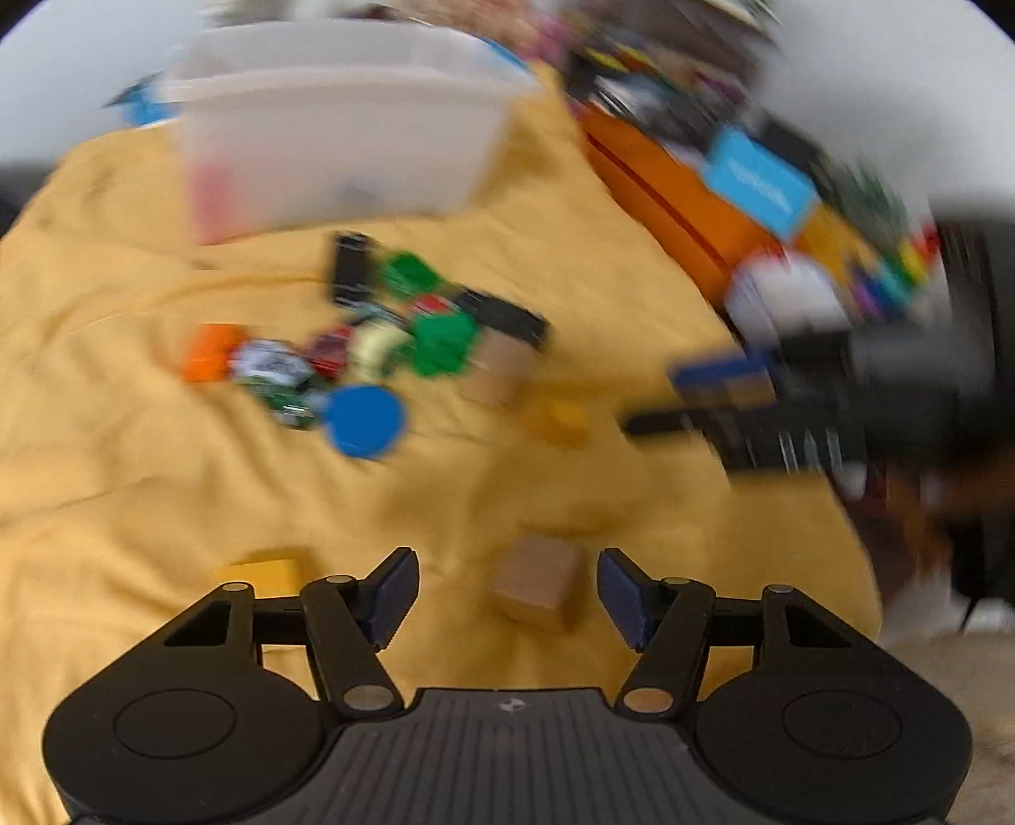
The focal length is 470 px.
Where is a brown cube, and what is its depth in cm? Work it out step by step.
Pixel: (540, 586)
Endpoints: (524, 623), (550, 538)
Apparent size = sqrt((550 - 524)^2 + (623 - 538)^2) = 89 px
Physical size ≈ 3.8 cm
Distance from the camera = focal length * physical size / apparent size = 470 * 3.8 / 89 = 20.1 cm
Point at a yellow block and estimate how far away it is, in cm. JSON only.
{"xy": [270, 574], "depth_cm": 15.9}
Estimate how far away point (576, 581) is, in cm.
19.7
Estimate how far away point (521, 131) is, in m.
0.445
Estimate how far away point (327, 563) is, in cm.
18.2
